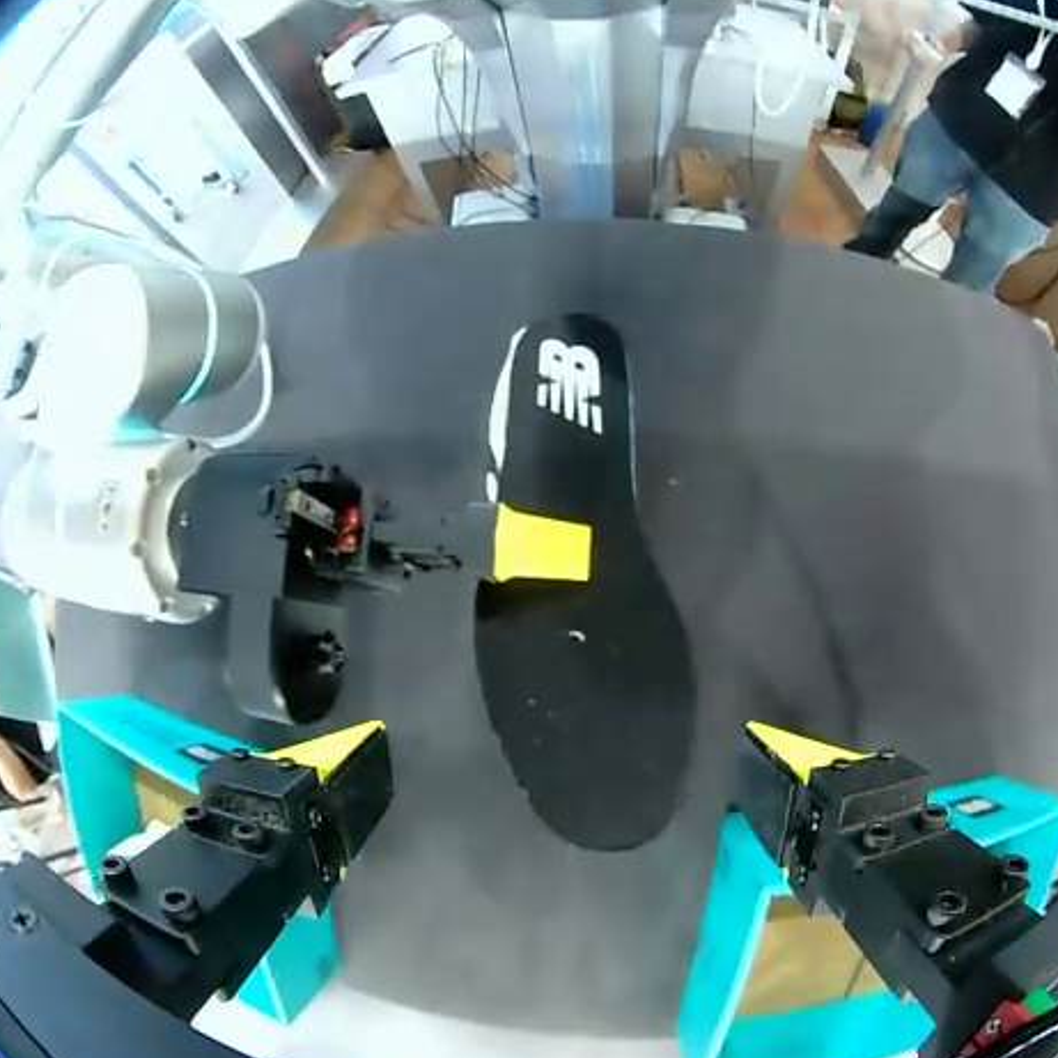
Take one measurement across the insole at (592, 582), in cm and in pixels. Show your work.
Physical size ≈ 7.4 cm
Edges: (479, 607), (656, 569)
Apparent size = sqrt((656 - 479)^2 + (607 - 569)^2) = 181 px
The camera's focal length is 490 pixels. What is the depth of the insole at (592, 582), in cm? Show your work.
Depth = focal length * physical size / apparent size = 490 * 7.4 / 181 = 20.0 cm
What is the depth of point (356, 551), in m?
0.176
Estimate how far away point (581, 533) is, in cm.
19.8
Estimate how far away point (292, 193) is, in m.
1.458
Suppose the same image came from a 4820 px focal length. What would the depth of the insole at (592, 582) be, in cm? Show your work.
Depth = focal length * physical size / apparent size = 4820 * 7.4 / 181 = 197.1 cm
